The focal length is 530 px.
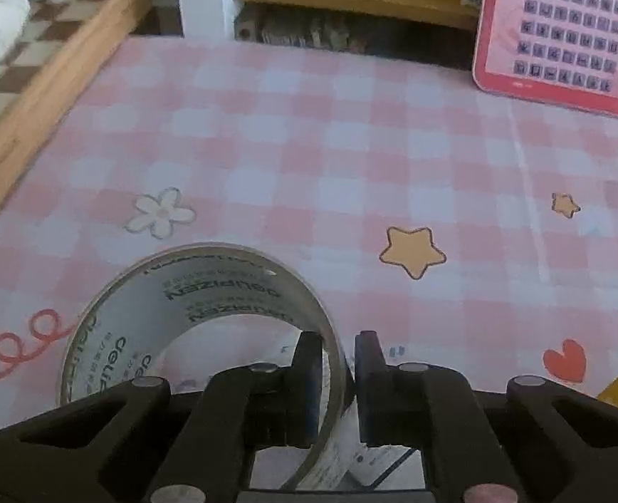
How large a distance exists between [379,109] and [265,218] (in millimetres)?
125

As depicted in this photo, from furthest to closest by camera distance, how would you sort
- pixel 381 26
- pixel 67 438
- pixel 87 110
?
pixel 381 26 → pixel 87 110 → pixel 67 438

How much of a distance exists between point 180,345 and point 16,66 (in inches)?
8.97

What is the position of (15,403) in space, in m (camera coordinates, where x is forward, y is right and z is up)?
(0.222, -0.142, -0.075)

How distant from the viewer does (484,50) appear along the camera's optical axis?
1.181ft

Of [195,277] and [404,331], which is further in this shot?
[404,331]

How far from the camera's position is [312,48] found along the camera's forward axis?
1.386 ft

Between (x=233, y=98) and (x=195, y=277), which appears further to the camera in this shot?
(x=233, y=98)

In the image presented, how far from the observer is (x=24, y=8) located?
1.064 ft

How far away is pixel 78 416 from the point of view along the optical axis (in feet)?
0.256

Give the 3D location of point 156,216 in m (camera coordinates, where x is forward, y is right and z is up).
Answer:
(0.295, -0.087, 0.019)

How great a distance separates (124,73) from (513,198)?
0.986ft

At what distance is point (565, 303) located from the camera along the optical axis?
0.265 meters

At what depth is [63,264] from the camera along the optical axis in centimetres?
27.3

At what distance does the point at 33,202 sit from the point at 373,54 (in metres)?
0.291

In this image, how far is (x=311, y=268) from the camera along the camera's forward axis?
0.276 meters

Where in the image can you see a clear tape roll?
(202, 306)

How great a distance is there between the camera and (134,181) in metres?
0.312
